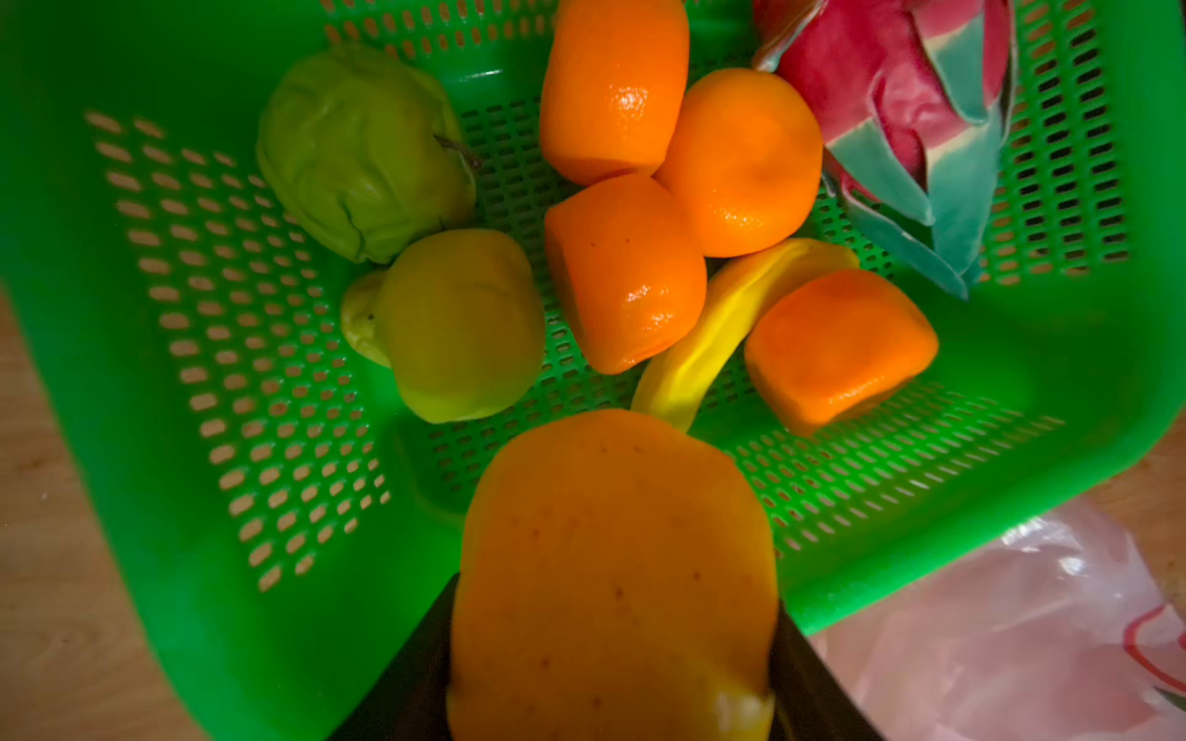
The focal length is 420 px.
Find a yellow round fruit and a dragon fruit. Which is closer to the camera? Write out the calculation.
Yellow round fruit: pixel (459, 307), depth ≈ 13.7 cm
Dragon fruit: pixel (904, 70), depth ≈ 16.0 cm
Compare the depths: 13.7 < 16.0
Answer: yellow round fruit
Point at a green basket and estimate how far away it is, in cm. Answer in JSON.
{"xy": [278, 495], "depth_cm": 13.1}
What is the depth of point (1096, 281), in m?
0.187
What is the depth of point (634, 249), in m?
0.145
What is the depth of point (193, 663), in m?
0.102
